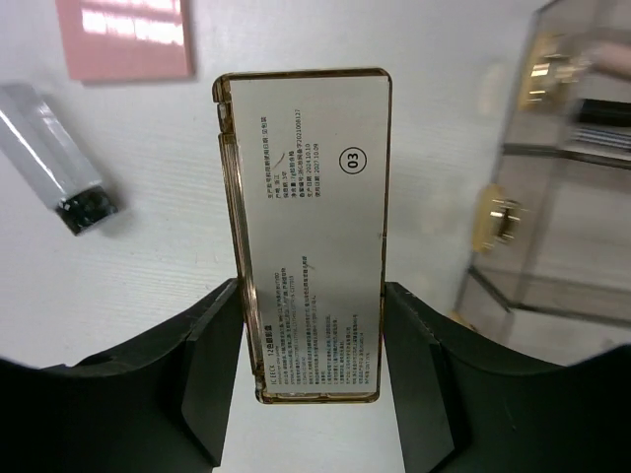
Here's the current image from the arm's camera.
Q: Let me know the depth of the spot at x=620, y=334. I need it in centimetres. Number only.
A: 26.3
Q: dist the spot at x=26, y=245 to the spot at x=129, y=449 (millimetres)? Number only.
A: 265
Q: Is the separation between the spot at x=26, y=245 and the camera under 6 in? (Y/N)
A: N
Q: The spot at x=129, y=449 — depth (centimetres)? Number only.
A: 6.3
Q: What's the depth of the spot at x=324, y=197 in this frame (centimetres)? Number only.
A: 11.9
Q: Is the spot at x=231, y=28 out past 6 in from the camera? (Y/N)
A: Y
